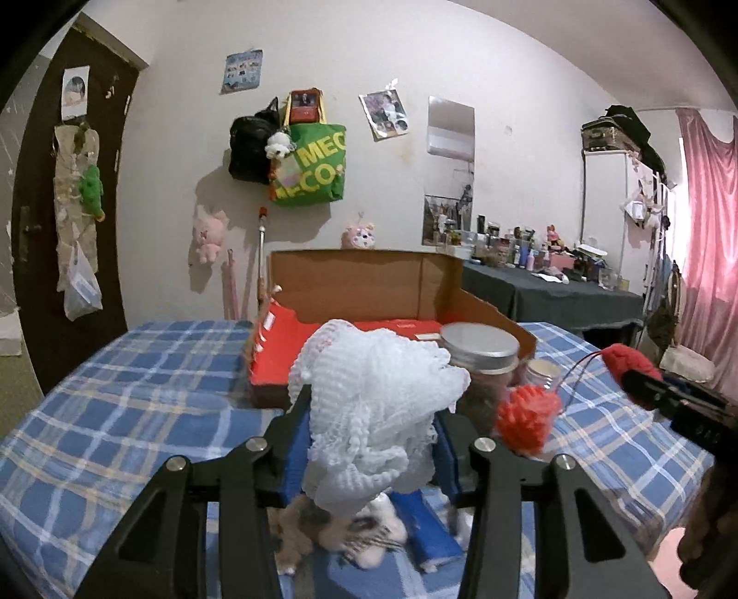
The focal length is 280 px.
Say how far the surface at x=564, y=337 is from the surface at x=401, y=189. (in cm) 112
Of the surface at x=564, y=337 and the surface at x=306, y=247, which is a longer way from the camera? surface at x=306, y=247
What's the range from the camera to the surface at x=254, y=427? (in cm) 25
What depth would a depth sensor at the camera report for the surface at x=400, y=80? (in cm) 112
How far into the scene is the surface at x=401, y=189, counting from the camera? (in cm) 134
